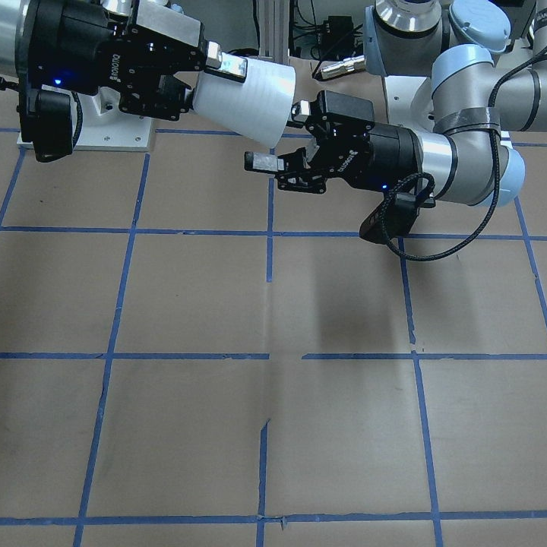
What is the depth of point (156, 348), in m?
0.850
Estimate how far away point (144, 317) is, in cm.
87.4
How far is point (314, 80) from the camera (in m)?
1.162
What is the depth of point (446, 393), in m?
0.835
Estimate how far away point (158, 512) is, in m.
0.731
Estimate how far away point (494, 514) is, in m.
0.747
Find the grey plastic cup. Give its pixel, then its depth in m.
(258, 109), 0.493 m
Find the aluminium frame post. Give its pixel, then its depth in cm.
(273, 14), 109.0 cm
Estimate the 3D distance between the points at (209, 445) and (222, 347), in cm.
15.6
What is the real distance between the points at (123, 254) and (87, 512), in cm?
41.9
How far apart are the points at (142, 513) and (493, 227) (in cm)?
76.3
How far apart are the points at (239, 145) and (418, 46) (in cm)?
38.9
